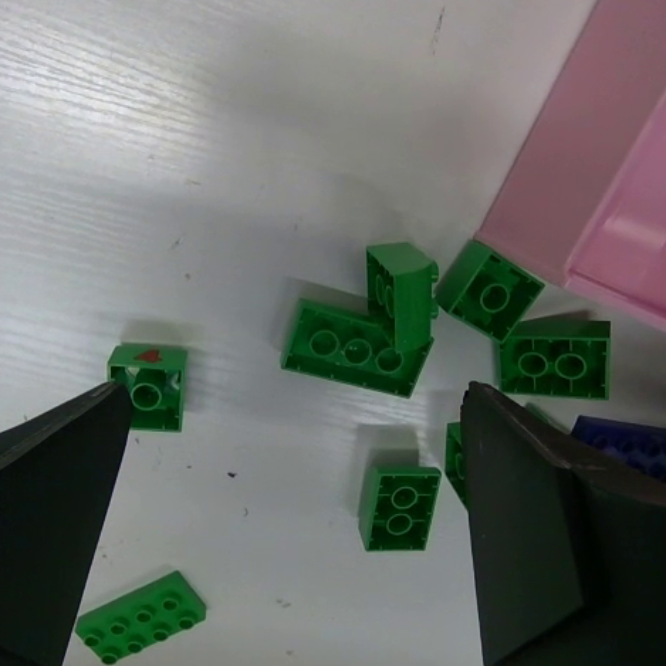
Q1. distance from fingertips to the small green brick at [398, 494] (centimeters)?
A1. 15.1

